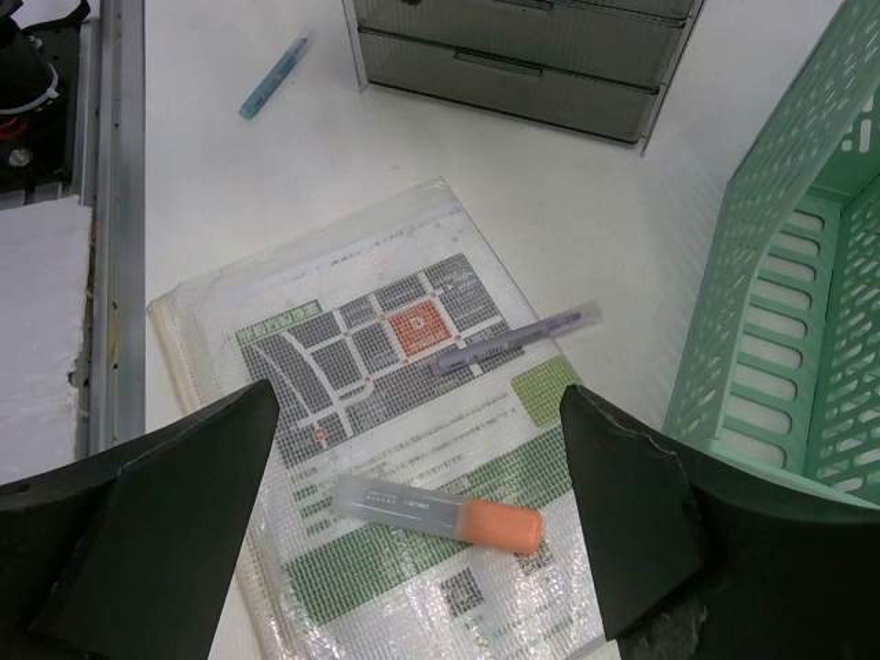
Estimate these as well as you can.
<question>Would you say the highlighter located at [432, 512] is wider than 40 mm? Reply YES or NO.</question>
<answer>NO</answer>
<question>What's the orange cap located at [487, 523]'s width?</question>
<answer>22 mm</answer>
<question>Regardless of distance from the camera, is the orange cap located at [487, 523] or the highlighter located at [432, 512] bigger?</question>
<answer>the highlighter</answer>
